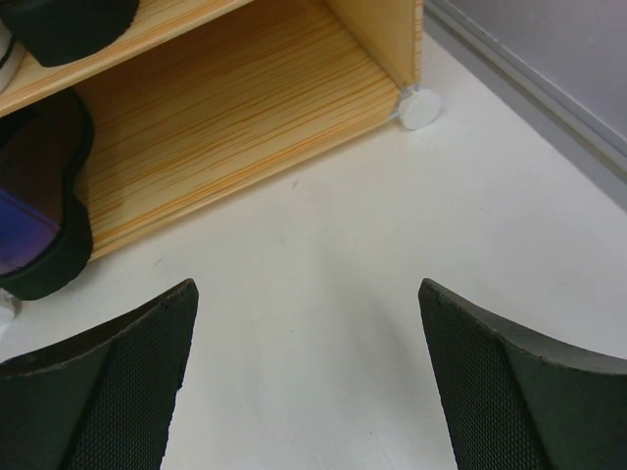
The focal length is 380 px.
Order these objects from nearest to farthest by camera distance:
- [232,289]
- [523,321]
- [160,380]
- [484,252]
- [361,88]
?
[160,380] → [523,321] → [484,252] → [232,289] → [361,88]

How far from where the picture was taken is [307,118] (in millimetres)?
346

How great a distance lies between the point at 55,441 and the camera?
0.222 ft

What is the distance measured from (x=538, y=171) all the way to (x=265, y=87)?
257 millimetres

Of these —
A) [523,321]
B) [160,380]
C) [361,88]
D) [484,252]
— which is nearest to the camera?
[160,380]

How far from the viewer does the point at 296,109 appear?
0.356m

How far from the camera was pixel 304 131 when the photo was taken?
339 millimetres

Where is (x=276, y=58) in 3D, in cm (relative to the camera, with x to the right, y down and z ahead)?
(-3.7, -18.6, 39.9)

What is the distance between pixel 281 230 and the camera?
31.4 cm

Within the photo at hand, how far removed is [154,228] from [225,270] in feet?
0.248

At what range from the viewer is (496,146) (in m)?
0.309

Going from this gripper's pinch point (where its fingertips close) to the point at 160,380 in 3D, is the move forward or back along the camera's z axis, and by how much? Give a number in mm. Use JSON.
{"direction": "back", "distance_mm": 36}

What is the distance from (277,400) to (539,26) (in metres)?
0.409

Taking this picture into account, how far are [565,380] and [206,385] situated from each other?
244 millimetres

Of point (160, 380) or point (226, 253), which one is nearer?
point (160, 380)

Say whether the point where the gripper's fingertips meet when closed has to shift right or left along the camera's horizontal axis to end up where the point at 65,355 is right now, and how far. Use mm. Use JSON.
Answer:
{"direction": "left", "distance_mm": 50}

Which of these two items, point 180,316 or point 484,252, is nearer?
point 180,316

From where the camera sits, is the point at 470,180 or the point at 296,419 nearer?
the point at 296,419

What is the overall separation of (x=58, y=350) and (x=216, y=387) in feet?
0.637

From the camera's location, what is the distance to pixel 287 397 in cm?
24.8

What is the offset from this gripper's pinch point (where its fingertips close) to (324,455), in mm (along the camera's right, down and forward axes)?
(10, 111, 78)

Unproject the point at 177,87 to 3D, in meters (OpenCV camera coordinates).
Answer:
(-0.145, -0.161, 0.413)

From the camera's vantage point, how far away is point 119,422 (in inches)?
3.51

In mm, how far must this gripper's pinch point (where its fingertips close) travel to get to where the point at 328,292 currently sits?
132

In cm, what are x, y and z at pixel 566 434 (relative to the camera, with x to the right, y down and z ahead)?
(4.3, 3.4, 6.4)

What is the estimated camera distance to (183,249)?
32.6 centimetres

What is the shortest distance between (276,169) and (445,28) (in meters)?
0.268
